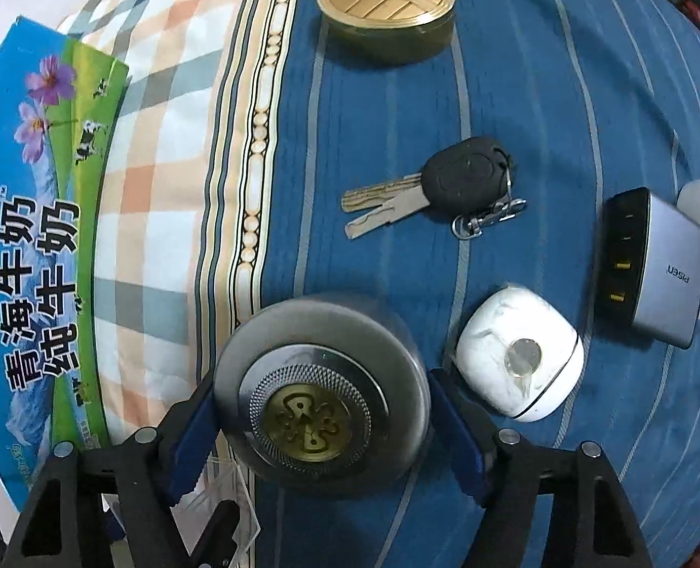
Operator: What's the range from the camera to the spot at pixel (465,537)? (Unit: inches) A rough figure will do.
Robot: 5
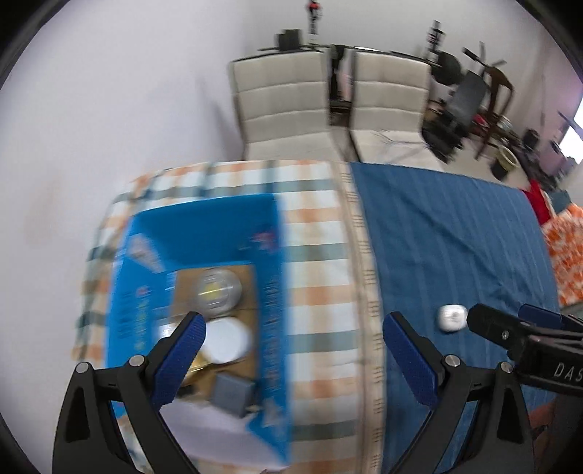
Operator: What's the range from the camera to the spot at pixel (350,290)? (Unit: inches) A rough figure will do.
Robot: 13
